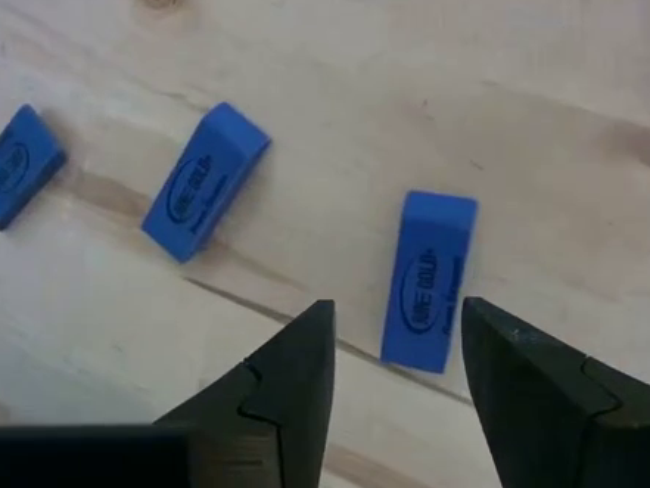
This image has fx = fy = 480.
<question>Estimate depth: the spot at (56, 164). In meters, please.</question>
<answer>It's roughly 0.173 meters from the lens.</answer>
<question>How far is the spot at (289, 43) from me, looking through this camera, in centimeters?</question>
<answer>It's about 13.6 centimeters away.</answer>
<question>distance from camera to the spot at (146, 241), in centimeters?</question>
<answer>16.8 centimeters or so.</answer>
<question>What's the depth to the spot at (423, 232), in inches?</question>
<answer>5.0 inches, roughly.</answer>
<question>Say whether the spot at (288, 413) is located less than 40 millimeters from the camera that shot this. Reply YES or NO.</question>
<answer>NO</answer>
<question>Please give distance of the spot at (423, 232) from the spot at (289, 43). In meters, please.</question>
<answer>Close to 0.065 meters.</answer>
